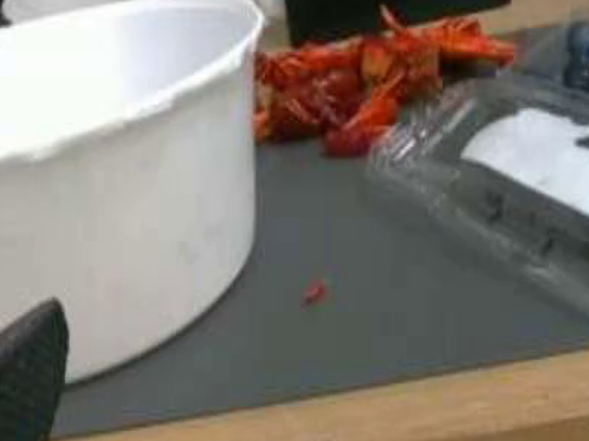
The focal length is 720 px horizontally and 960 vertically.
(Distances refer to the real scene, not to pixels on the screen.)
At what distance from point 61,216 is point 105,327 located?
0.04 metres

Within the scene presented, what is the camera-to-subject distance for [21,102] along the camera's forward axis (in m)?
0.45

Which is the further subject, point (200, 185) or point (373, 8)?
point (373, 8)

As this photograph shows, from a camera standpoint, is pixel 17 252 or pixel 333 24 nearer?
pixel 17 252

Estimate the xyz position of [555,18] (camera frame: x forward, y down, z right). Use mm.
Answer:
(667, -141, 244)

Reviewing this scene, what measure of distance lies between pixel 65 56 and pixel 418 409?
30.2 cm

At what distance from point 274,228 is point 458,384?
0.15 meters

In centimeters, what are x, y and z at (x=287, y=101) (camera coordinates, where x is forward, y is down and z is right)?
(50.0, -6.2, -0.4)

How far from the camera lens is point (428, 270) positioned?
0.34 metres

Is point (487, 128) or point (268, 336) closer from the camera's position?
point (268, 336)

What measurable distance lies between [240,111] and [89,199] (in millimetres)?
84

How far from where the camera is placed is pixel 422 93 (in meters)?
0.53

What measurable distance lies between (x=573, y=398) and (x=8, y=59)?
360 mm

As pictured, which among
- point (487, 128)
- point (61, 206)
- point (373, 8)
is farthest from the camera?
point (373, 8)

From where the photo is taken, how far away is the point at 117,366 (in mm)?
317

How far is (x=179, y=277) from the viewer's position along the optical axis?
0.32m

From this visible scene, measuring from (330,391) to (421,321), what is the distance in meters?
0.05

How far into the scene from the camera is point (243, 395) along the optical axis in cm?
29.0

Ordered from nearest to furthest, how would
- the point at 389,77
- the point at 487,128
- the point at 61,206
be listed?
the point at 61,206
the point at 487,128
the point at 389,77

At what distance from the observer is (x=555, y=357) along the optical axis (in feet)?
0.91

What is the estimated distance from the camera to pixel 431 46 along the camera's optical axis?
530 millimetres

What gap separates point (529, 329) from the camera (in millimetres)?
293

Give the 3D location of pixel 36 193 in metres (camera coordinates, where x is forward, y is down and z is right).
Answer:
(0.268, -0.008, -0.096)
